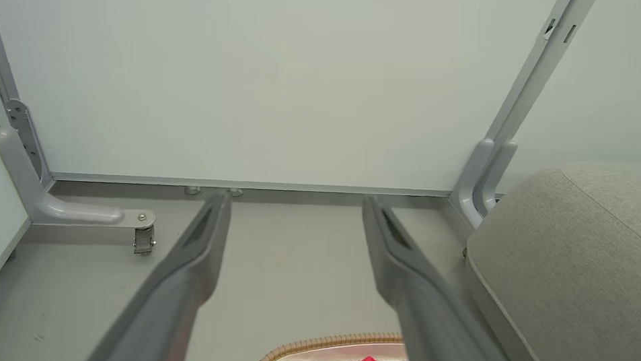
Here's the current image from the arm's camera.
**Which would the camera see as farther away: the surface at (35, 223) or the surface at (510, 159)?
1. the surface at (510, 159)
2. the surface at (35, 223)**
1.

**please estimate depth for the surface at (210, 150)
1. 72cm
2. 9cm
3. 18cm
4. 36cm**
1.

**Tell me: the surface at (510, 159) or the surface at (67, 312), which is nearer the camera?
1. the surface at (510, 159)
2. the surface at (67, 312)**
2.

**Depth reading at the surface at (280, 185)?
1. 81cm
2. 55cm
3. 37cm
4. 25cm**
1.

**Depth estimate for the surface at (293, 56), please.
1. 64cm
2. 36cm**
1.

**distance the surface at (510, 159) and the surface at (35, 223)
1. 215cm
2. 109cm**
2.

